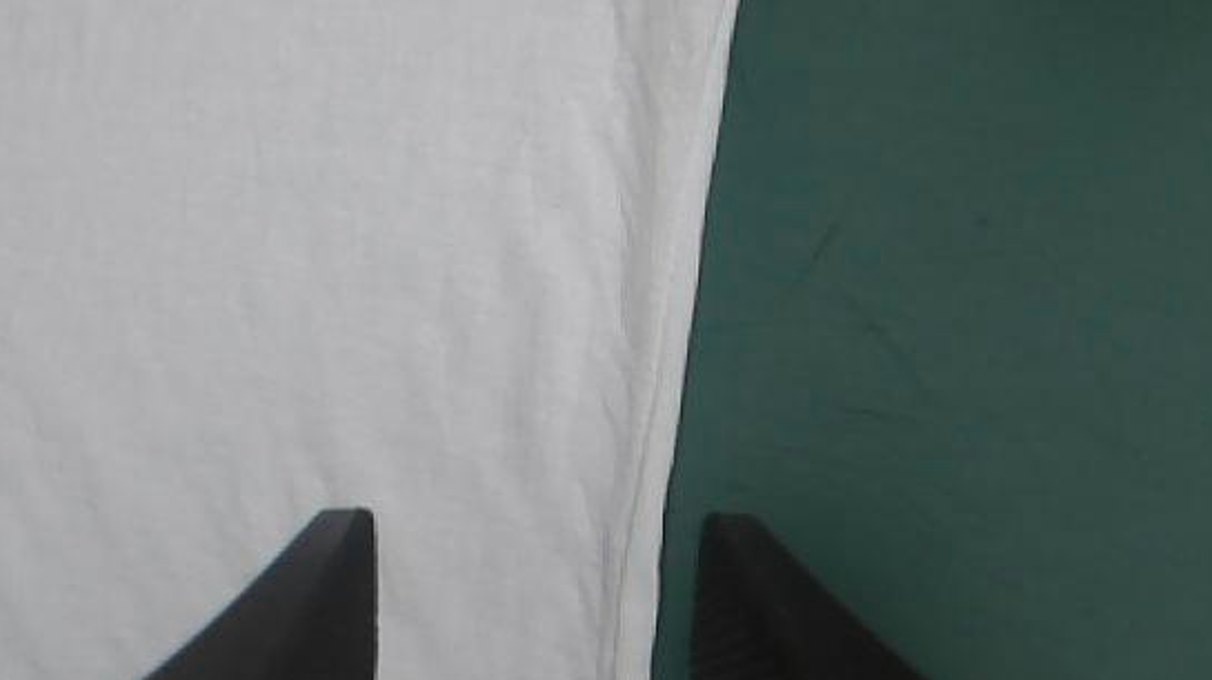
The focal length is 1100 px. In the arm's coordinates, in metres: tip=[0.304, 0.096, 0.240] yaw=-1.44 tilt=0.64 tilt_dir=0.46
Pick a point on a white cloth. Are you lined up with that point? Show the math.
White cloth: at (265, 154)
Where the gripper would land if lowered straight down: (675, 583)
Error right in the image ≈ -0.118 m
Error up in the image ≈ 0.121 m
Image right, in the arm's axes = (cos(yaw), sin(yaw)) = (cos(-1.44), sin(-1.44)) = (0.130, -0.991)
Image up, in the arm's axes = (-sin(yaw), cos(yaw)) = (0.991, 0.130)
Move = error right * image right + error up * image up = -0.118 * (0.130, -0.991) + 0.121 * (0.991, 0.130) = (0.105, 0.133) m
Target = tip + move = (0.304, 0.096) + (0.105, 0.133) = (0.409, 0.229) m
Length of the move = sqrt(0.105^2 + 0.133^2) = 0.169 m
Lined up (within 0.02 m)? 0.169 >= 0.02, so no
